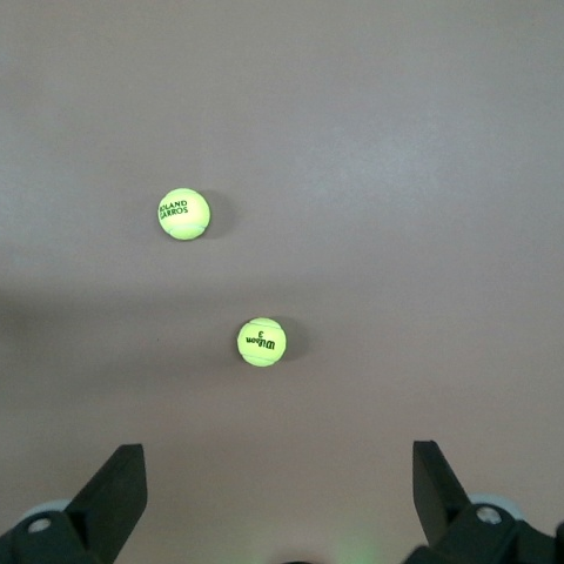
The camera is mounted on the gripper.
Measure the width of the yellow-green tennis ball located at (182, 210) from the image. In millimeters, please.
65
